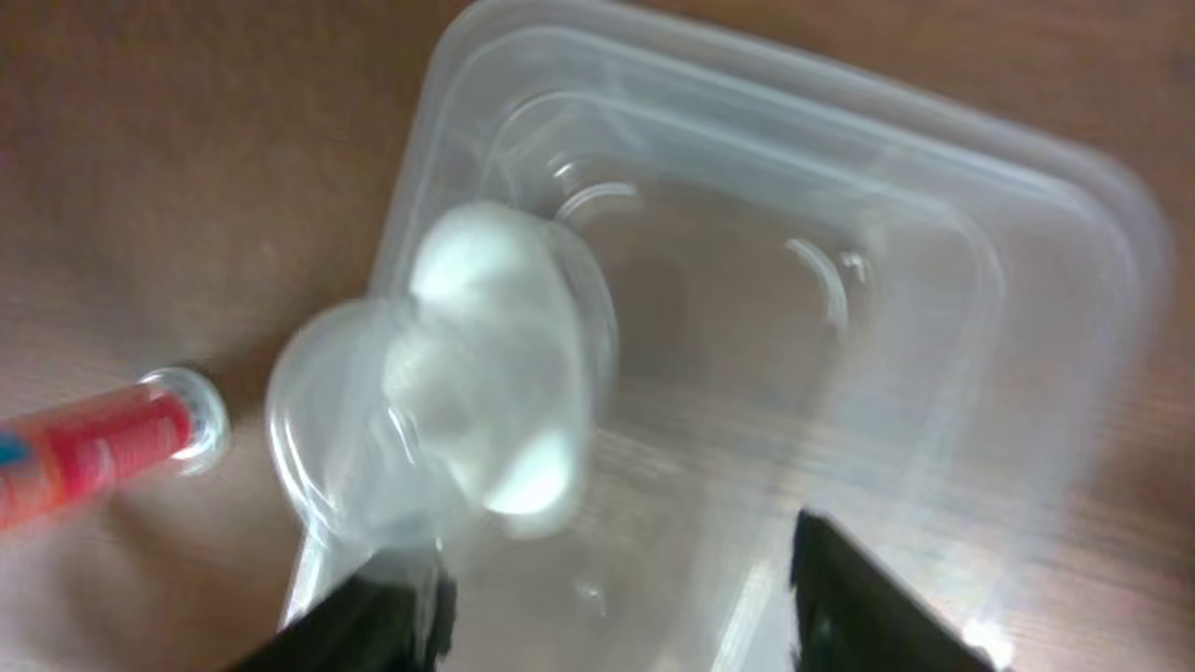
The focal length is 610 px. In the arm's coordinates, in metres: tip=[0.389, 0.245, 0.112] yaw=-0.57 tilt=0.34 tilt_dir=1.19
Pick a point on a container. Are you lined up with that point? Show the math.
Container: pixel (882, 260)
Where the gripper would land: (616, 401)
Offset right in the picture ≈ 0.089 m
Offset up in the picture ≈ 0.051 m
Picture right, in the arm's axes = (cos(yaw), sin(yaw)) = (cos(-0.57), sin(-0.57)) = (0.842, -0.540)
Picture up, in the arm's axes = (-sin(yaw), cos(yaw)) = (0.540, 0.842)
Move = offset right × picture right + offset up × picture up = 0.089 × (0.842, -0.540) + 0.051 × (0.540, 0.842) = (0.102, -0.005) m
Goal = tip + move = (0.389, 0.245) + (0.102, -0.005) = (0.491, 0.240) m
Distance to move = √(0.102² + (-0.005)²) = 0.102 m
Lined up (within 0.02 m)? 0.102 ≥ 0.02, so no
